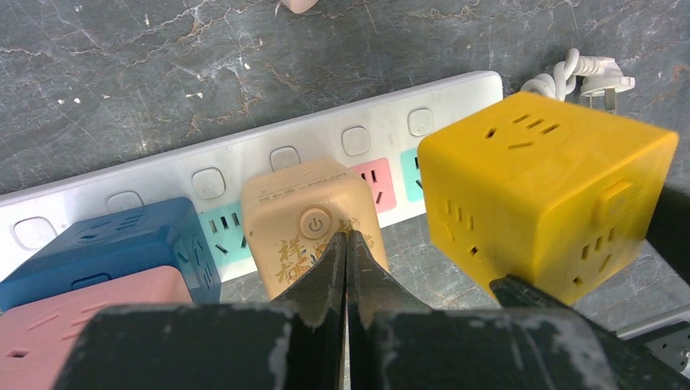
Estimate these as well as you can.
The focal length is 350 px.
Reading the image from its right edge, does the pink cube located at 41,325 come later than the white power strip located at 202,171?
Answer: Yes
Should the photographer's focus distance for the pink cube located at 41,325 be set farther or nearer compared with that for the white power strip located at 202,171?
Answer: Nearer
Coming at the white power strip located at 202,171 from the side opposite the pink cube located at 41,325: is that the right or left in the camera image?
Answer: Right
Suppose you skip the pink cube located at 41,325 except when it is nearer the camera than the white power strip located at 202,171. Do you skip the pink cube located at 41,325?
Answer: No
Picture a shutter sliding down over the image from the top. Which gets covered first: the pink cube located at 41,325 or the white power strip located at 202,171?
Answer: The white power strip
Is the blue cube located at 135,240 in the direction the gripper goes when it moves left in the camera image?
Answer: Yes
